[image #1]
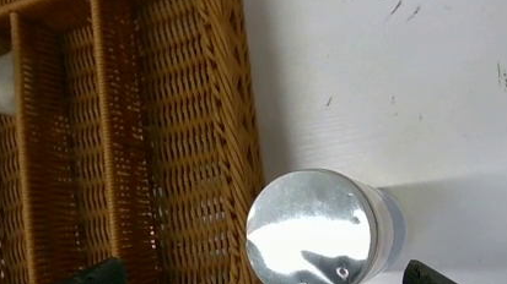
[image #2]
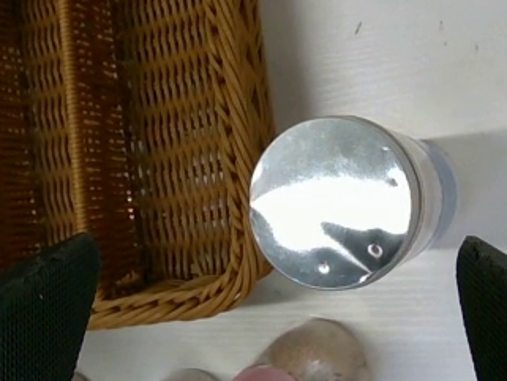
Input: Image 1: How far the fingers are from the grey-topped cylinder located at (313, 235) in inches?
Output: 2.2 inches.
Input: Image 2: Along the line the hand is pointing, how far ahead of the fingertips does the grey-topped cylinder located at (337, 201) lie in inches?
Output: 1.5 inches.
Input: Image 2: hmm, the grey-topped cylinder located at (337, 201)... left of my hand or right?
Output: Right.
